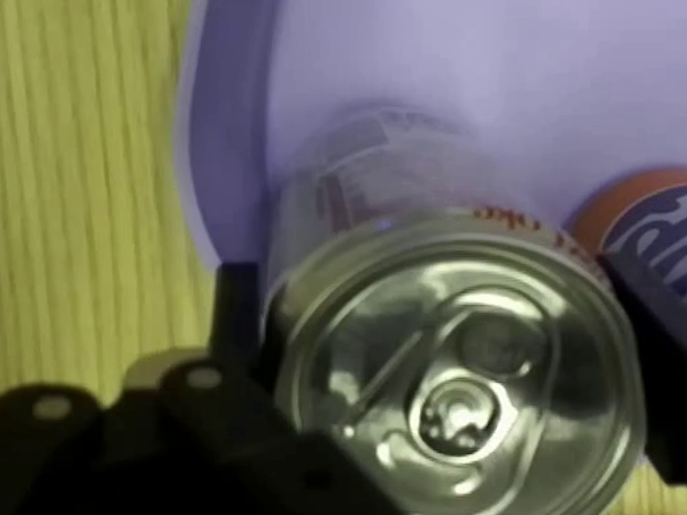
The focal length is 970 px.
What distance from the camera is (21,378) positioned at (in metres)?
0.250

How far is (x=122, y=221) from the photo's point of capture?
0.244 metres

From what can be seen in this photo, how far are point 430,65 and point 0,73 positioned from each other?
0.108 metres

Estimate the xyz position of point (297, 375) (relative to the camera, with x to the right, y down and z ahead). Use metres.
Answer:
(-0.007, 0.018, 0.147)

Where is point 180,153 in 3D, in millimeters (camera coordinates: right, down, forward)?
(-37, -24, 217)

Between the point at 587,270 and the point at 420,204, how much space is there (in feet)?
0.090

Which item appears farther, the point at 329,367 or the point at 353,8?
the point at 353,8

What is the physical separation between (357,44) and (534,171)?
56 mm

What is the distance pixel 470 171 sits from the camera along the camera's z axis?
0.180 metres

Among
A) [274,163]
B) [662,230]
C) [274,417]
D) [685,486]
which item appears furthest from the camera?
[274,163]

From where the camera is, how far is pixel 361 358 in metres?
0.148

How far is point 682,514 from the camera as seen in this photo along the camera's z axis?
0.911ft

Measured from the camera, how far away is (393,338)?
0.487 ft

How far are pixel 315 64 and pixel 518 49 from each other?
0.169 feet

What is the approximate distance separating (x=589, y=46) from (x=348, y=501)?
0.602ft

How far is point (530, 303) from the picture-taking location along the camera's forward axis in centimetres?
15.0

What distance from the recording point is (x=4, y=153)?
0.237m

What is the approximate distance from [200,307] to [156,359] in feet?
0.388

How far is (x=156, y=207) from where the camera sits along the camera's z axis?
24.4 cm

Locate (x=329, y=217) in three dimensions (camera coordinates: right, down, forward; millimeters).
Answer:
(-3, -7, 169)

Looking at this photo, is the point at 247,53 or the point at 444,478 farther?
the point at 247,53

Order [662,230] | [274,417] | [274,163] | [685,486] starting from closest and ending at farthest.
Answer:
[274,417], [685,486], [662,230], [274,163]

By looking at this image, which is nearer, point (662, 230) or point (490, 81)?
point (662, 230)
